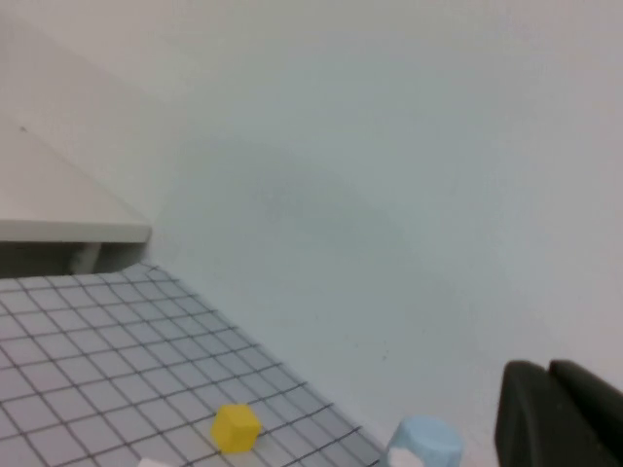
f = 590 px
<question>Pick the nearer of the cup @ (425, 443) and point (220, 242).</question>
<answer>the cup @ (425, 443)</answer>
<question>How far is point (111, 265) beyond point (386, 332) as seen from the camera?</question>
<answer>about 0.293 metres</answer>
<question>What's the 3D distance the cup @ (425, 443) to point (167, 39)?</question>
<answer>about 0.649 metres</answer>
